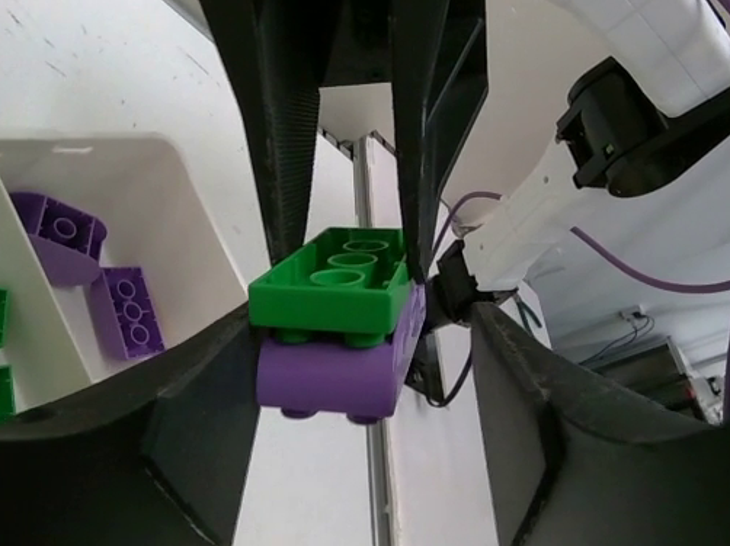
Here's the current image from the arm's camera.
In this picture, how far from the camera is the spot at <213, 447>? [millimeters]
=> The spot at <213, 447> sits about 107 mm away.
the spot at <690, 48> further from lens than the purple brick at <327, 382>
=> Yep
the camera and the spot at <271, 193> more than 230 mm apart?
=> Nope
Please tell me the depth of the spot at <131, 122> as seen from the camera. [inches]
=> Maybe 19.1 in.
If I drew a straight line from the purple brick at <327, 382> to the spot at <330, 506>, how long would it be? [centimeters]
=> Straight line: 40.5 cm.
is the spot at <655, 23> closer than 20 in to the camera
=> Yep
